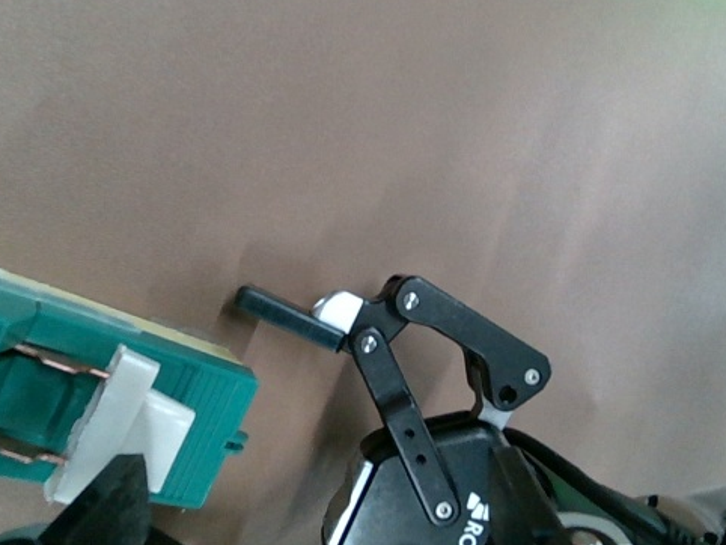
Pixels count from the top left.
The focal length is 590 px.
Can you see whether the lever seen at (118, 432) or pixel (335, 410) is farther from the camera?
Pixel (335, 410).
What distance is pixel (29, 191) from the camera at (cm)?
Approx. 16.1 centimeters.
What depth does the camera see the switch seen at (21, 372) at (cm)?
Approx. 13.7 centimeters.
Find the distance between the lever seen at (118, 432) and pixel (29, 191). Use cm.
Approx. 7.2 centimeters.
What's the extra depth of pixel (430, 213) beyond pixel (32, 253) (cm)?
Approx. 7.5 centimeters.
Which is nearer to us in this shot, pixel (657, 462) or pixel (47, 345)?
Pixel (47, 345).
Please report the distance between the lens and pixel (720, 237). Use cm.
Approx. 36.6 centimeters.
